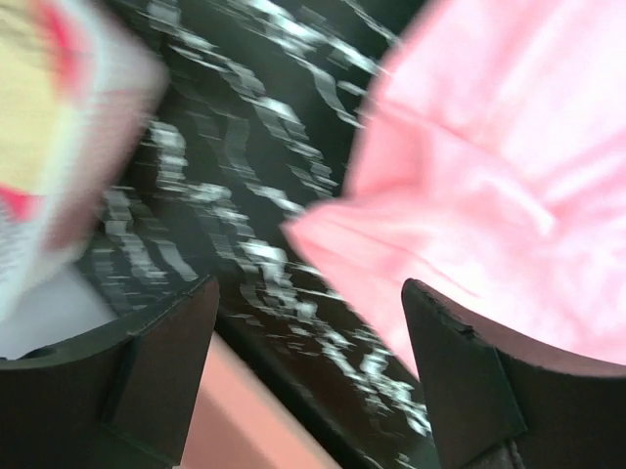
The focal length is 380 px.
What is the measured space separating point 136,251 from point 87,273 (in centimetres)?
9.9

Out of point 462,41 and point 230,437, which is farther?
point 230,437

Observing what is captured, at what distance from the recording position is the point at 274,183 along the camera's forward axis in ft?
1.088

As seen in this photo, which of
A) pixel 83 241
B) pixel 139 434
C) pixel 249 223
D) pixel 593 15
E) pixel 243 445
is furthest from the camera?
pixel 83 241

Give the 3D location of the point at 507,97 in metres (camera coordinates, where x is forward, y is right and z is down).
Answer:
(0.244, 0.124, -0.091)

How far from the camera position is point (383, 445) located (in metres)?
0.360

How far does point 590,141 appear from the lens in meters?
0.230

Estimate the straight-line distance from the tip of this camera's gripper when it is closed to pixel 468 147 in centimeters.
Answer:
15.8

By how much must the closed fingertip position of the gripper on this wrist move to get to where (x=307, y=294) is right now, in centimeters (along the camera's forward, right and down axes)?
(19.9, -0.4, 3.2)

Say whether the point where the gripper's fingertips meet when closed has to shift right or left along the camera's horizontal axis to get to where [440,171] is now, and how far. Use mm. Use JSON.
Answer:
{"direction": "right", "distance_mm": 83}

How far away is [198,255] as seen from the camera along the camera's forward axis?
15.31 inches

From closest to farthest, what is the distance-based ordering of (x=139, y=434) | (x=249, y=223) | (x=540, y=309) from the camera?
(x=139, y=434) < (x=540, y=309) < (x=249, y=223)

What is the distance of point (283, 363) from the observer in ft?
1.254

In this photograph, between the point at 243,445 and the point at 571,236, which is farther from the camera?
the point at 243,445

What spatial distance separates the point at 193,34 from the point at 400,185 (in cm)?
22.1

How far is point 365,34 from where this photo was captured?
270 millimetres

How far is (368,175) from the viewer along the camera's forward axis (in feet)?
0.941

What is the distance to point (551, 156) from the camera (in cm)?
24.1

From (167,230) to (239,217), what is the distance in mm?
93

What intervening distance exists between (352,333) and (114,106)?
10.87 inches

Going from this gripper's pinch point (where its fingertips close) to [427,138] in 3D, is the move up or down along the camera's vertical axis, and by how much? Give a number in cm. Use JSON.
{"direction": "up", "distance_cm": 8.5}

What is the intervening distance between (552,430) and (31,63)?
0.461m

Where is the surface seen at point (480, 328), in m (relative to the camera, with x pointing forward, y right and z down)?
(0.094, 0.041, 0.023)

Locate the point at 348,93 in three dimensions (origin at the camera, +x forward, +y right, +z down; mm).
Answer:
(286, 26, -109)

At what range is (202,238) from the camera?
38.1 cm

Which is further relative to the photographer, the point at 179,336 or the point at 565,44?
the point at 565,44

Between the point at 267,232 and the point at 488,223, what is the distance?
185 mm
